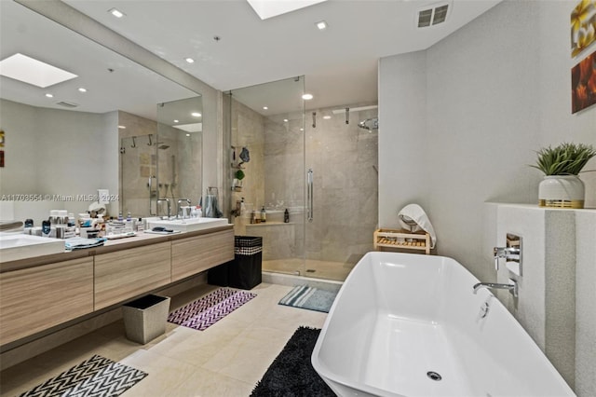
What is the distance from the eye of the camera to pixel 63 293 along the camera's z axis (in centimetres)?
151

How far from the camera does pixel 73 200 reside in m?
2.05

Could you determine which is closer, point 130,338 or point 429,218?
point 130,338

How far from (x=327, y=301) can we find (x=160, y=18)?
312cm

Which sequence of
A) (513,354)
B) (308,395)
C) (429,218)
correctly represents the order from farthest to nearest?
(429,218)
(308,395)
(513,354)

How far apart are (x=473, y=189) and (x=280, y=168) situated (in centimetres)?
242

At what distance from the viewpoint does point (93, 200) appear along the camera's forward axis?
219 centimetres

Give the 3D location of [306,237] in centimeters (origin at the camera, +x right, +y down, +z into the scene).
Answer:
(15, 66, 421)

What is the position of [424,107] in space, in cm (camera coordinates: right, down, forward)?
(139, -100, 272)

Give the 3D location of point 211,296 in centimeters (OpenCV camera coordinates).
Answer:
(-101, 115, 289)

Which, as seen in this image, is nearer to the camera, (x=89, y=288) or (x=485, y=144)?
(x=89, y=288)

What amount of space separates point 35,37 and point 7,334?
1.98 meters

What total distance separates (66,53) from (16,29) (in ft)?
1.03

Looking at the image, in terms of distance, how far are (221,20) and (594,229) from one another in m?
2.72

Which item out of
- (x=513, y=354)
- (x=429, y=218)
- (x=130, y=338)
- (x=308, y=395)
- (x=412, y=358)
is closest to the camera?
(x=513, y=354)

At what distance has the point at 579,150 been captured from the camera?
3.93ft

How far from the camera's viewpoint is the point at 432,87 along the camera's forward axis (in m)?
2.62

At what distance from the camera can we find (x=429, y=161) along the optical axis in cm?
269

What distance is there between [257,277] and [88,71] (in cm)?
274

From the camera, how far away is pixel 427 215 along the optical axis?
8.84 ft

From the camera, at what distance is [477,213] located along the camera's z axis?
7.17 ft

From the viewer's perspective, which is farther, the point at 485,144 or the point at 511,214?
the point at 485,144

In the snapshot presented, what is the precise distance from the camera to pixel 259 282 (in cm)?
332
